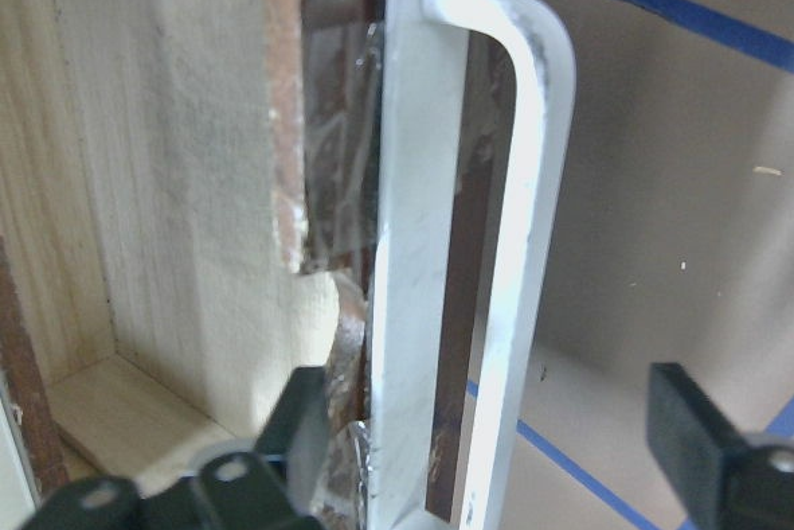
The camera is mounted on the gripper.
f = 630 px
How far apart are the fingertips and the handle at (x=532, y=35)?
Estimated at 8.7 cm.

